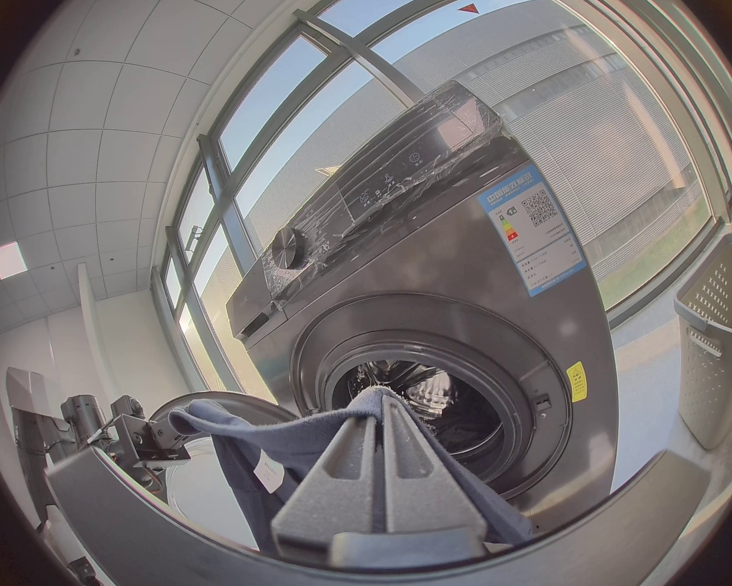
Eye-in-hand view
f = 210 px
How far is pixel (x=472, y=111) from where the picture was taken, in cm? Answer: About 14.5 centimetres.
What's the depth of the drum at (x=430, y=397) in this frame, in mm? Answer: 556 millimetres, roughly.
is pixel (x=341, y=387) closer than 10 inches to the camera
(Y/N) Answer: N
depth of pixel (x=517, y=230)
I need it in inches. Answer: About 6.4 inches from the camera.
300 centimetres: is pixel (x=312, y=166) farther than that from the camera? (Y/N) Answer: N
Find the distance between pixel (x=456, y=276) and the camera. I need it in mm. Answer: 199 millimetres or so.
